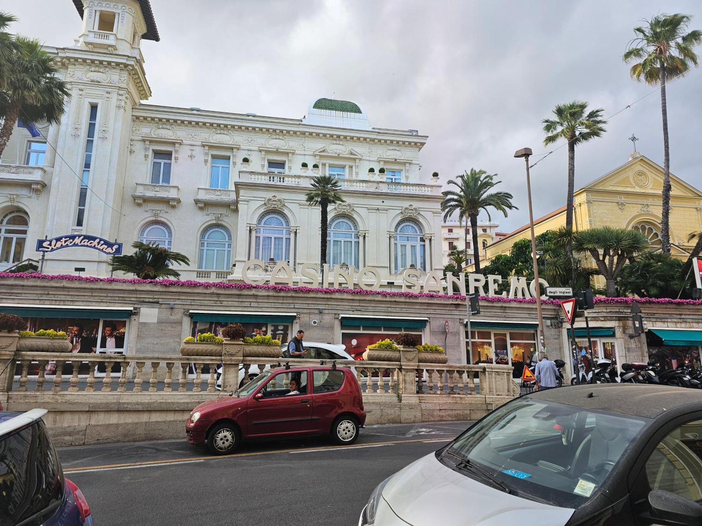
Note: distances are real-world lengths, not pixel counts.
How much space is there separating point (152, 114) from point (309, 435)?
31.7m

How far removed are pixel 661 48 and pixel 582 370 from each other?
2602 cm

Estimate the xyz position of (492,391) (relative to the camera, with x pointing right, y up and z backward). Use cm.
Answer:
(408, -371, -1257)

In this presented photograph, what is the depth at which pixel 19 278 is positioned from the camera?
1820 centimetres

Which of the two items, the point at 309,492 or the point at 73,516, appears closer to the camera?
the point at 73,516

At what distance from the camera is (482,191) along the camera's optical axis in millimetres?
35531

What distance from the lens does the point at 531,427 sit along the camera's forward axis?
3.33 m

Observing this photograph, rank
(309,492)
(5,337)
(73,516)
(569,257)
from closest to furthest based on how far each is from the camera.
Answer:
1. (73,516)
2. (309,492)
3. (5,337)
4. (569,257)

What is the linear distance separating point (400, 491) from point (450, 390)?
33.9 ft

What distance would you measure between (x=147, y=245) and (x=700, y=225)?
1963 inches

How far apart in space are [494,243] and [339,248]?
116ft

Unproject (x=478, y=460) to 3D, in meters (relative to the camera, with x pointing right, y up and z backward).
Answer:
(0.93, -1.44, -3.16)

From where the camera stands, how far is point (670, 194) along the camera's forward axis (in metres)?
43.4

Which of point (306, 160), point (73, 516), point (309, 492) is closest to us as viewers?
point (73, 516)

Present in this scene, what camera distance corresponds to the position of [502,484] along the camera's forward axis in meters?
2.70

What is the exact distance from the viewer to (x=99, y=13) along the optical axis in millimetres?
32531

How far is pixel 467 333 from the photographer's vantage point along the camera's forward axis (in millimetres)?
23109

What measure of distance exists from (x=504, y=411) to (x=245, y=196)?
28376 millimetres

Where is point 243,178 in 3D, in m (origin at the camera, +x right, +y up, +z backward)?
(-7.52, 5.92, -30.52)

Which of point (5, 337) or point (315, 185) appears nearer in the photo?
point (5, 337)

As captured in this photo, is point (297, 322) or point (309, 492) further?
point (297, 322)

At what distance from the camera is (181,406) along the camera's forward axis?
991cm

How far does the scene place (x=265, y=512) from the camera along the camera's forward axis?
16.1 feet
